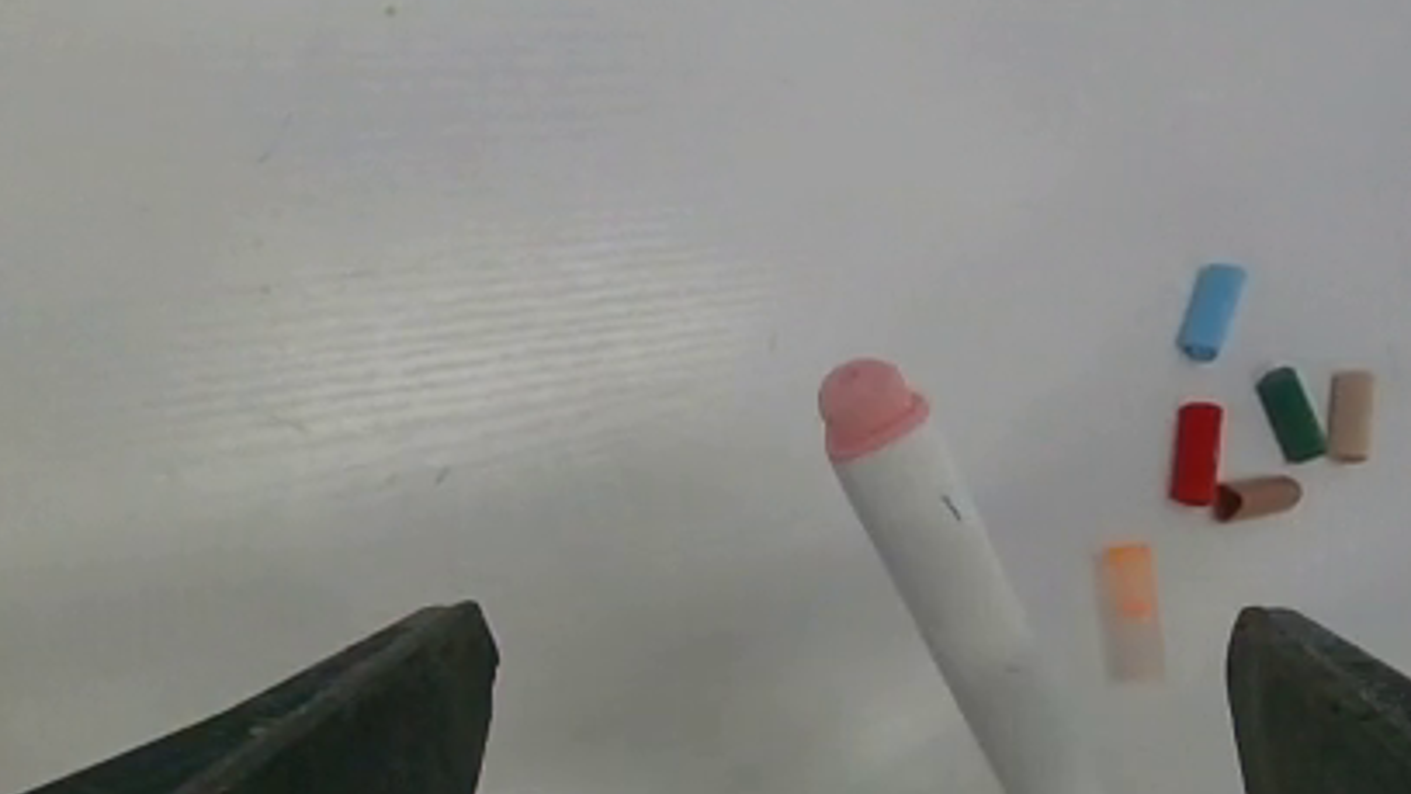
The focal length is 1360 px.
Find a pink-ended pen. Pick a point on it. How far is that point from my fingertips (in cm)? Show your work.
Where the fingertips would meet: pixel (857, 632), depth ≈ 14.9 cm
Pink-ended pen: pixel (913, 507), depth ≈ 18.5 cm
Forward = object depth - fingertip depth = 18.5 - 14.9 = 3.6 cm
Right of the fingertips ≈ 0.6 cm
Down from the fingertips ≈ -1.3 cm
Total distance = √(forward² + right² + down²) = √(3.6² + 0.6² + (-1.3)²) = 3.9 cm
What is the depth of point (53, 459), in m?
0.239
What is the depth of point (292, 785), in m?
0.104
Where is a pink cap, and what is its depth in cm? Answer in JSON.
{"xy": [868, 403], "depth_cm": 18.3}
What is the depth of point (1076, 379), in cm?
38.7
